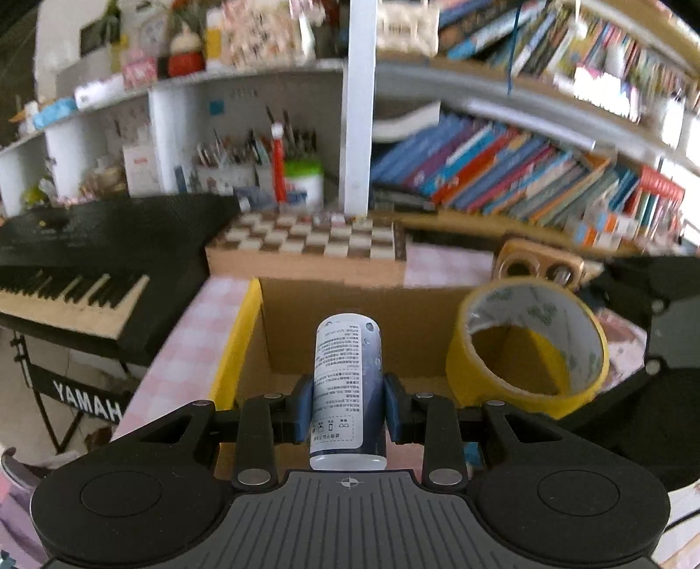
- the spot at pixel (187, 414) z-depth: 8.2 cm
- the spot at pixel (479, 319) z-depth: 17.1 cm
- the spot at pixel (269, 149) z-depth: 65.6 cm
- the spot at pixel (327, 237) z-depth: 46.4 cm
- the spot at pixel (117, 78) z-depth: 44.4 cm
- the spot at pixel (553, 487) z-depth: 4.9 cm
